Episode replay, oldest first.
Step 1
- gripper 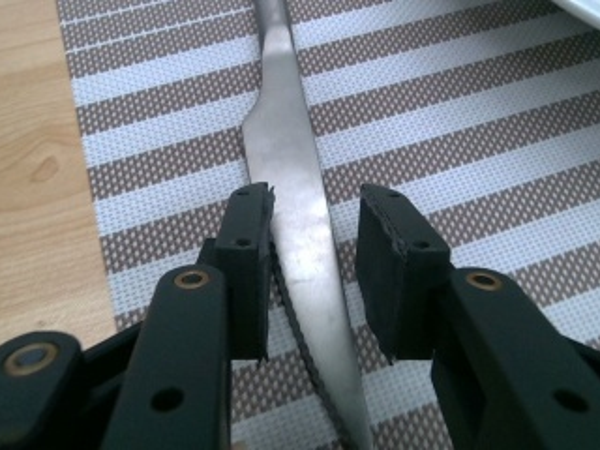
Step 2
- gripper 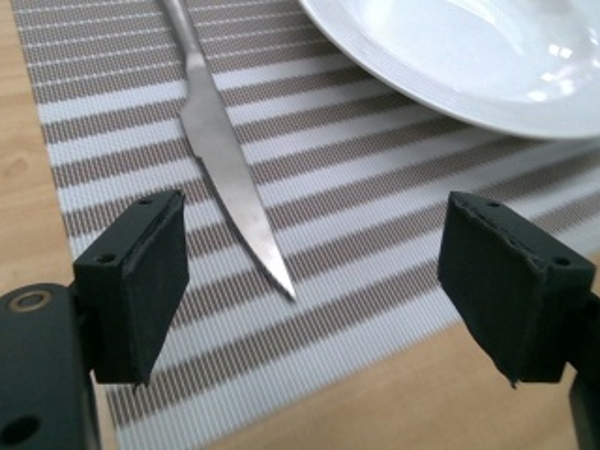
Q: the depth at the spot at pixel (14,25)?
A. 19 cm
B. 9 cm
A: A. 19 cm
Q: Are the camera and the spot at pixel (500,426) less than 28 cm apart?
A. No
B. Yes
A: B. Yes
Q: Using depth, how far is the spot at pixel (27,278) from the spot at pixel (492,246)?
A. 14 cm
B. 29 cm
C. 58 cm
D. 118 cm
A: A. 14 cm
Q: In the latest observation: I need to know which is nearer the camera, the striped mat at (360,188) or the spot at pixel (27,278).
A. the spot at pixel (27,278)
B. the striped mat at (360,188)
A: A. the spot at pixel (27,278)
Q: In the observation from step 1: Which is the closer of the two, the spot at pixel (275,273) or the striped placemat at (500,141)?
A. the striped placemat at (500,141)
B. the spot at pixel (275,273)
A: B. the spot at pixel (275,273)
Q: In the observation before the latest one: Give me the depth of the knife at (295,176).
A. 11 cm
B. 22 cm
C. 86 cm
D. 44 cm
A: A. 11 cm
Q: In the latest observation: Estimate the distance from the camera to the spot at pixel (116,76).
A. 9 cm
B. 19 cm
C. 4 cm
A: B. 19 cm
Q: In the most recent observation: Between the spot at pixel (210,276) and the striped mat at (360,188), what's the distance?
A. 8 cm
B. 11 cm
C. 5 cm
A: A. 8 cm
